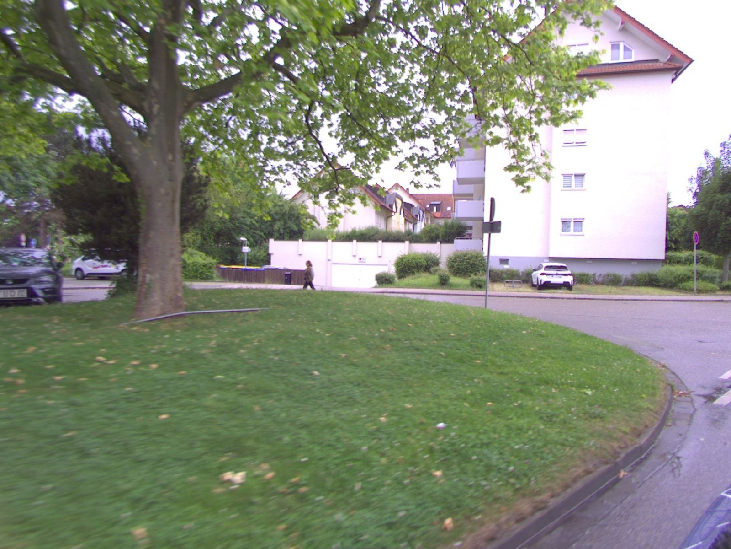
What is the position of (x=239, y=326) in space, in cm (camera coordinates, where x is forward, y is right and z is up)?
(638, -176, -70)

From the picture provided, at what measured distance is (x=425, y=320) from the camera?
24.8 ft

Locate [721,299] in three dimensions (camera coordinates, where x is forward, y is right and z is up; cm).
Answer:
(2005, 1589, -106)

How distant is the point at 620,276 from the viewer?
27.8 meters

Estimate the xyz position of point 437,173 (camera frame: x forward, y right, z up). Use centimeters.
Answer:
(1072, 170, 232)

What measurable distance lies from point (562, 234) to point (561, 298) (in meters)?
10.7

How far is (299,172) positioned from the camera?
1325cm

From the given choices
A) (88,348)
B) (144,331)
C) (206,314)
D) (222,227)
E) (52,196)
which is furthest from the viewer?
(222,227)

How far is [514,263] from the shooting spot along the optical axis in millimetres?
30570

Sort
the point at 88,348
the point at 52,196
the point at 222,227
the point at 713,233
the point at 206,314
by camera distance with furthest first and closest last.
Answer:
1. the point at 222,227
2. the point at 713,233
3. the point at 52,196
4. the point at 206,314
5. the point at 88,348

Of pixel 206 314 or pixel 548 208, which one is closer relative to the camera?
pixel 206 314

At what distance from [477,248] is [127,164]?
25289mm

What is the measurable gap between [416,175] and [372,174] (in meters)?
3.81

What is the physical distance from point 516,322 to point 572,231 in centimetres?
2357

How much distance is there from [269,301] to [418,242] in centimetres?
2952

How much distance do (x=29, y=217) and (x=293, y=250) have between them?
2690 centimetres

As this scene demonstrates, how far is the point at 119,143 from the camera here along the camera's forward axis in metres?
6.45

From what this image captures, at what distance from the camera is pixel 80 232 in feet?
44.4

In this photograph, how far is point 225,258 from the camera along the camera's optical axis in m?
43.7

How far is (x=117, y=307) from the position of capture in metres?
8.46

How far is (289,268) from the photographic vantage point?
113 ft

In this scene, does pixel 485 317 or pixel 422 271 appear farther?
pixel 422 271
